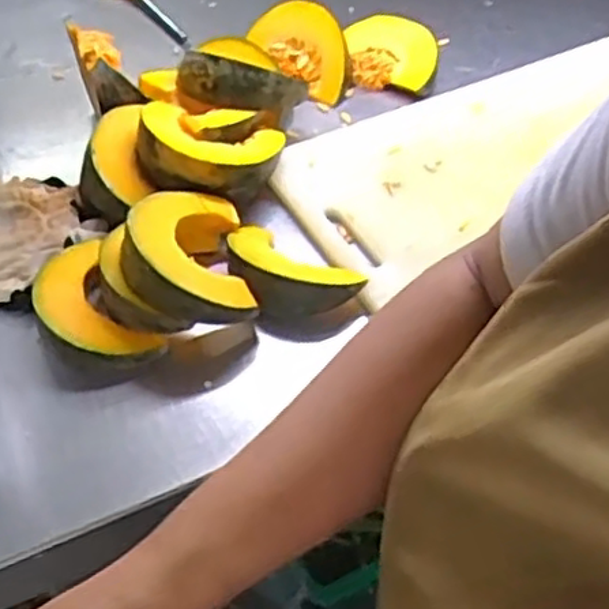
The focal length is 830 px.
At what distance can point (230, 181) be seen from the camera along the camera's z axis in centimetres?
66.3

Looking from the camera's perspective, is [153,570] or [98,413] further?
[98,413]

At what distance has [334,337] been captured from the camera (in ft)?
1.98

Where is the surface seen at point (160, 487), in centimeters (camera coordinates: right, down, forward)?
(-9.0, 11.4, 52.1)

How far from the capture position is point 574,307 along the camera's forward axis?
26.5 cm

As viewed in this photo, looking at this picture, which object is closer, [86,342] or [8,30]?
[86,342]

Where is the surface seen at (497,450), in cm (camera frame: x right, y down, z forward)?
(5.8, 4.3, 25.0)

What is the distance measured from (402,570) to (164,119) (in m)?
0.51

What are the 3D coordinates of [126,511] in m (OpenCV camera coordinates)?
(-0.110, 0.127, 0.513)

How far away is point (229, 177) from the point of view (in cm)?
65.9

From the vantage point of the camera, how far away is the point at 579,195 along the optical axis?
12.01 inches

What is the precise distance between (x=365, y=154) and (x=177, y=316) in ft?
0.83

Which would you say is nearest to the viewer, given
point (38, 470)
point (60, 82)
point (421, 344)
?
point (421, 344)

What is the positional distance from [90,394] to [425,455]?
0.34 m

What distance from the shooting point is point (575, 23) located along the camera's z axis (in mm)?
905

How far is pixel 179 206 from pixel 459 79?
1.152 ft

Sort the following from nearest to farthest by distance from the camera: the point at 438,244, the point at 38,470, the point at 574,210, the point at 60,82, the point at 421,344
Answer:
the point at 574,210 → the point at 421,344 → the point at 38,470 → the point at 438,244 → the point at 60,82

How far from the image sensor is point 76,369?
0.59 meters

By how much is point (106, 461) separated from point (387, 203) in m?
0.31

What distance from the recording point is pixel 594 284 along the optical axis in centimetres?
25.8

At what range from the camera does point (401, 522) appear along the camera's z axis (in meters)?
0.29

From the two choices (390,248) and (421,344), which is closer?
(421,344)

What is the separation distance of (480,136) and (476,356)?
473 millimetres
